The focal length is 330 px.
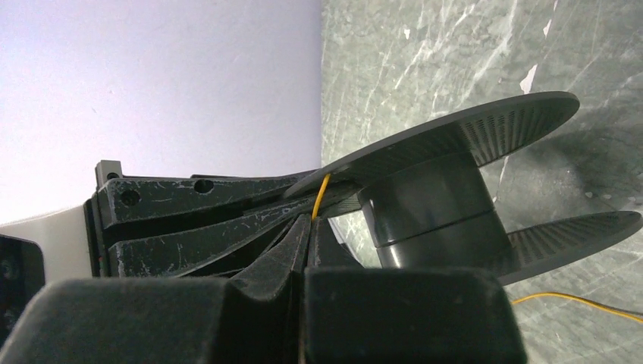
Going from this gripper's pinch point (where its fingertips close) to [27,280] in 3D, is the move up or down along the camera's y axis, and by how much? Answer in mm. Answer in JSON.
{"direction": "down", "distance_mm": 21}

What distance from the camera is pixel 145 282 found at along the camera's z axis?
0.110 feet

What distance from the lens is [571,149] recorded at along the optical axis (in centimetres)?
22.4

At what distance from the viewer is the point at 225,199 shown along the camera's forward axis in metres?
0.164

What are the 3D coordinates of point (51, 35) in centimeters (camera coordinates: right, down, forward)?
(-46.9, -24.6, 55.2)

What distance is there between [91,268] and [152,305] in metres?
0.150

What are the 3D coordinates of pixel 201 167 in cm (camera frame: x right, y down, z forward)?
(-28.7, -2.8, 74.8)

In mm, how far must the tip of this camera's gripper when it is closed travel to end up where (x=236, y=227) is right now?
40

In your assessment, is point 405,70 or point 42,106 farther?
point 42,106

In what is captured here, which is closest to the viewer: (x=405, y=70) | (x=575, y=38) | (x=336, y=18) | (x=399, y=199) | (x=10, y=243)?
(x=10, y=243)

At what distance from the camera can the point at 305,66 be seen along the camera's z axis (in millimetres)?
710

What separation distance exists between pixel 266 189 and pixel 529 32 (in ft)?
0.733

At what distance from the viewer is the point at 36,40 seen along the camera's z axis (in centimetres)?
55.0

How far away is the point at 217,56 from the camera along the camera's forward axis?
648 mm

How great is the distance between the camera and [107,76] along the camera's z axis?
606mm

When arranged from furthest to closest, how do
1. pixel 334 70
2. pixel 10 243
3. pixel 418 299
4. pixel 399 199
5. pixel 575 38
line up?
pixel 334 70 → pixel 575 38 → pixel 399 199 → pixel 10 243 → pixel 418 299

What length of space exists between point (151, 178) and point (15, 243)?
0.054 meters

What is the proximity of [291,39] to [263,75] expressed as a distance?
0.305ft

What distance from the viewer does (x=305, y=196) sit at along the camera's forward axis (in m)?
0.171

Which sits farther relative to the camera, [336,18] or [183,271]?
[336,18]

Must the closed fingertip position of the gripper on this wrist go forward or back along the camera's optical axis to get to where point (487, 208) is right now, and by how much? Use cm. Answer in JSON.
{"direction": "forward", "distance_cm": 2.0}

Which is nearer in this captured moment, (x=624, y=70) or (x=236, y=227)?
(x=236, y=227)

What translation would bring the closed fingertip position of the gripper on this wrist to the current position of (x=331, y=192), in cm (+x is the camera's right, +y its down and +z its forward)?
(0.8, -1.3, 2.0)

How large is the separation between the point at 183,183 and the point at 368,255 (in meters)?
0.497

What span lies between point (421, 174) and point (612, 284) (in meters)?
0.161

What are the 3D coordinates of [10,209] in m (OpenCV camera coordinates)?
(-0.644, 0.059, 0.661)

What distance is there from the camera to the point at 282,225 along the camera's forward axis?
0.168 meters
